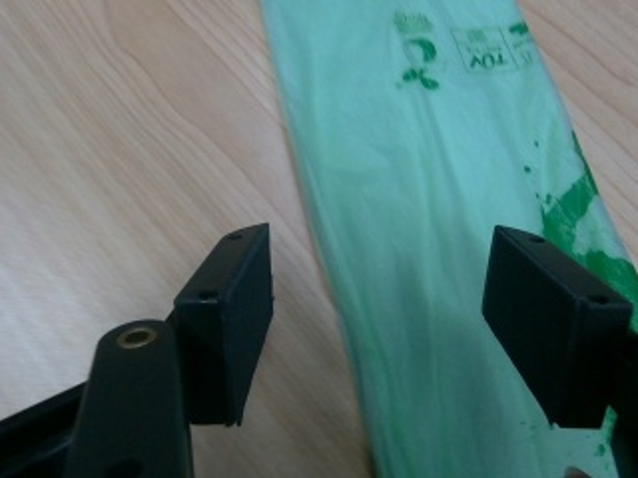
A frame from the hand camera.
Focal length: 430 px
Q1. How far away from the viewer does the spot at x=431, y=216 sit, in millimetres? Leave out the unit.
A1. 131

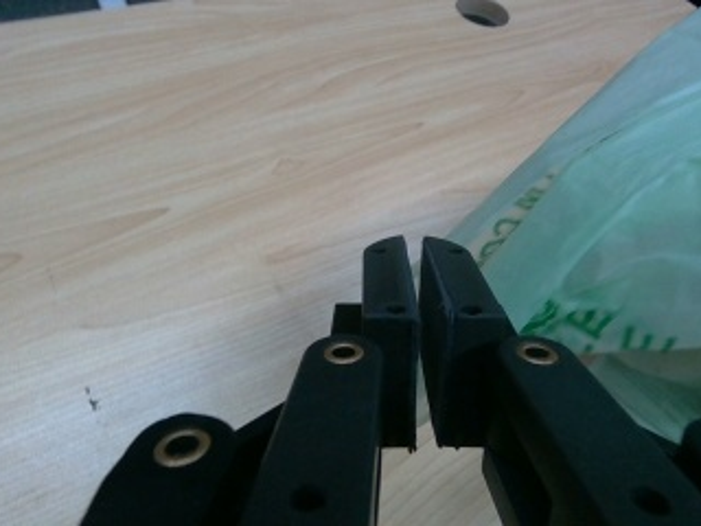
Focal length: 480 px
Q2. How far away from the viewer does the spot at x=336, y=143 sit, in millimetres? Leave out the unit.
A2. 306

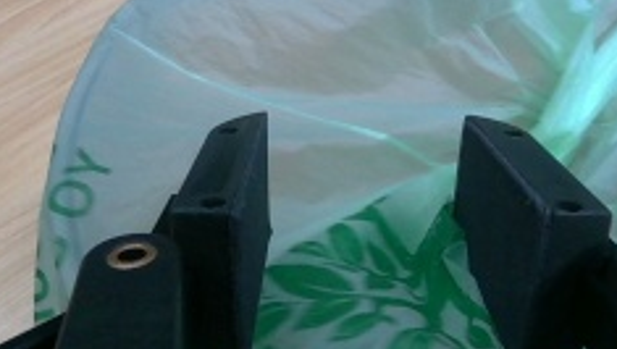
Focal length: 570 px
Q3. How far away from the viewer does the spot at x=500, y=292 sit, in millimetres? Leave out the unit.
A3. 88

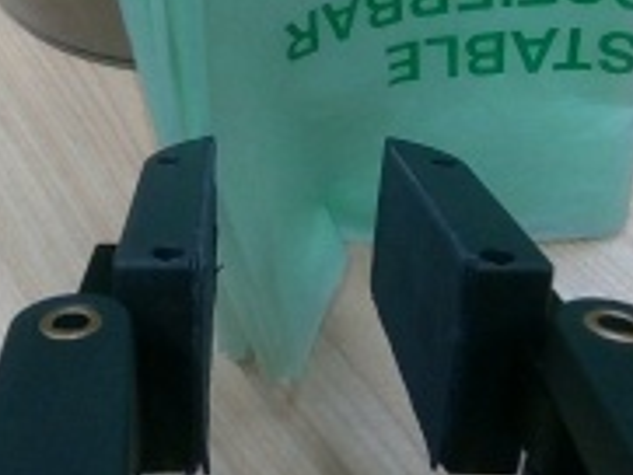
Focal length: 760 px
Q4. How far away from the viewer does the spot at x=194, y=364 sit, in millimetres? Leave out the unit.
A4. 75

